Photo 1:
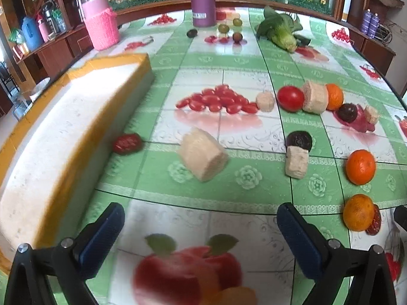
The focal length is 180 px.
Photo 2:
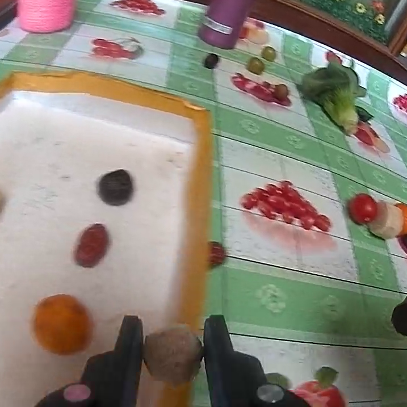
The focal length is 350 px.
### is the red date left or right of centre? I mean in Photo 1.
left

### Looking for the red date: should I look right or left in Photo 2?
left

